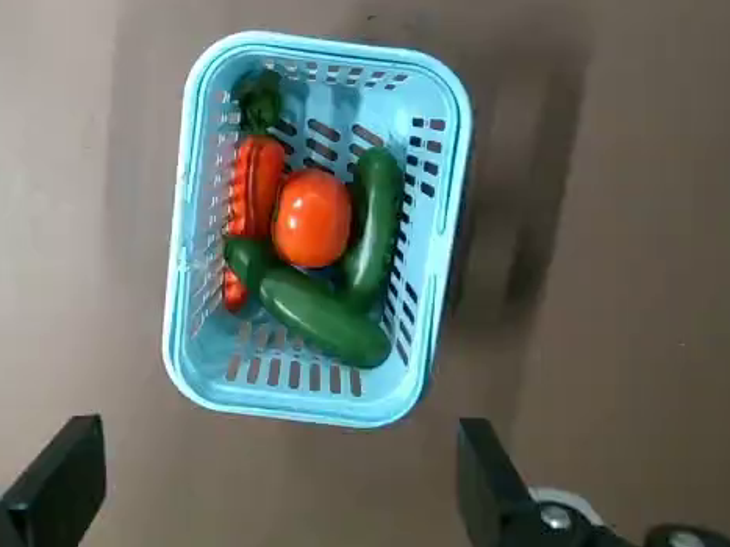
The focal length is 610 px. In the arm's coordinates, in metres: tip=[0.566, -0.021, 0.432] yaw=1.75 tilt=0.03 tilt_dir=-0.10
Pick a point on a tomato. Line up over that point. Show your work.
Tomato: at (311, 219)
Where the gripper would land: (312, 218)
Gap right in the picture ≈ 0.000 m
Gap up in the picture ≈ -0.001 m
Picture right, in the arm's axes = (cos(yaw), sin(yaw)) = (cos(1.75), sin(1.75)) = (-0.178, 0.984)
Picture up, in the arm's axes = (-sin(yaw), cos(yaw)) = (-0.984, -0.178)
Move = gap right * picture right + gap up * picture up = 0.000 * (-0.178, 0.984) + (-0.001) * (-0.984, -0.178) = (0.001, 0.000) m
Goal = tip + move = (0.566, -0.021) + (0.001, 0.000) = (0.567, -0.021) m
Distance to move = sqrt(0.001^2 + 0.000^2) = 0.001 m
Lined up before moving (within 0.02 m)? 0.001 < 0.02, so yes
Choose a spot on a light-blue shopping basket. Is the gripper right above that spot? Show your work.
Light-blue shopping basket: at (435, 302)
Where the gripper would land: (312, 218)
Gap right in the picture ≈ 0.090 m
Gap up in the picture ≈ -0.052 m
Picture right, in the arm's axes = (cos(yaw), sin(yaw)) = (cos(1.75), sin(1.75)) = (-0.178, 0.984)
Picture up, in the arm's axes = (-sin(yaw), cos(yaw)) = (-0.984, -0.178)
Move = gap right * picture right + gap up * picture up = 0.090 * (-0.178, 0.984) + (-0.052) * (-0.984, -0.178) = (0.035, 0.098) m
Goal = tip + move = (0.566, -0.021) + (0.035, 0.098) = (0.601, 0.077) m
Distance to move = sqrt(0.035^2 + 0.098^2) = 0.104 m
Lined up (within 0.02 m)? 0.104 >= 0.02, so no
